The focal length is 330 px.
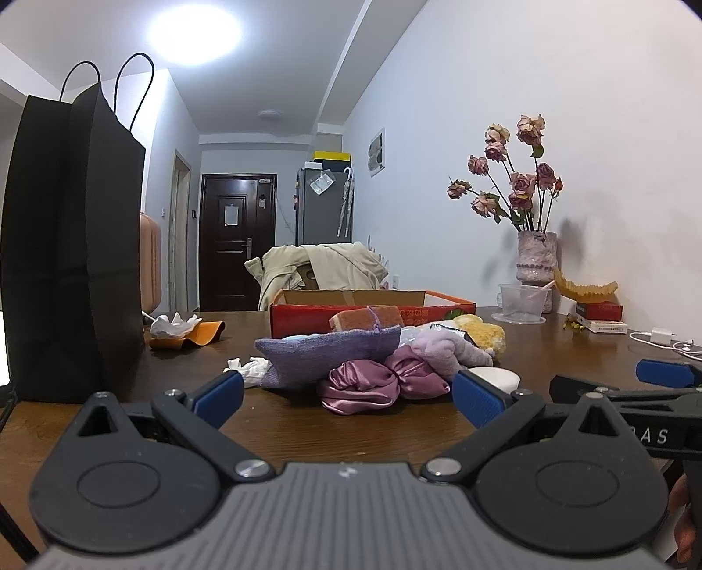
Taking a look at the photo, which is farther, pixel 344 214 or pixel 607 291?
pixel 344 214

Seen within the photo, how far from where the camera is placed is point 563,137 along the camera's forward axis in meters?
0.778

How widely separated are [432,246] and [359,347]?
4.937 feet

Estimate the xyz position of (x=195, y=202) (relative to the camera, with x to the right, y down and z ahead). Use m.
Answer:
(-2.261, -1.306, 4.284)

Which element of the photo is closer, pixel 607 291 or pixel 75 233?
pixel 75 233

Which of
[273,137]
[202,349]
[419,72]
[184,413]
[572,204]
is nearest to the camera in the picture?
[184,413]

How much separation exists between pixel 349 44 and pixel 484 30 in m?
1.442

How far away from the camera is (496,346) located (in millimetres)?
415

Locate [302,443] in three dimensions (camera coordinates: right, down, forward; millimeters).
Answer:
(-37, 119, 235)

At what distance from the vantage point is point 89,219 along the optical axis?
23.3 cm

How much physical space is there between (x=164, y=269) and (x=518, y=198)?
3.392 m

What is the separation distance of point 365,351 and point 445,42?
5.993 feet

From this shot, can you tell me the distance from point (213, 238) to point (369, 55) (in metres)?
3.499

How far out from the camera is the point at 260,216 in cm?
477.1

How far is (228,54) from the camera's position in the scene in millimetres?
2247

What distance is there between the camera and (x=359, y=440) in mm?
243

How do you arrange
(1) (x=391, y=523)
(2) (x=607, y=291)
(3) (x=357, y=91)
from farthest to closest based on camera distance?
(3) (x=357, y=91) > (2) (x=607, y=291) > (1) (x=391, y=523)

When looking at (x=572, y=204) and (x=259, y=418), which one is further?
(x=572, y=204)

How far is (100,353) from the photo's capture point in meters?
0.250

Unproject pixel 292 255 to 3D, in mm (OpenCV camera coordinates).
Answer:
(-241, -154, 1370)

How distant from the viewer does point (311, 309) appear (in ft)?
1.566

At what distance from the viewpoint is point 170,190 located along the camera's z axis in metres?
3.148

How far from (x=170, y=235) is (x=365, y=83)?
2755 mm
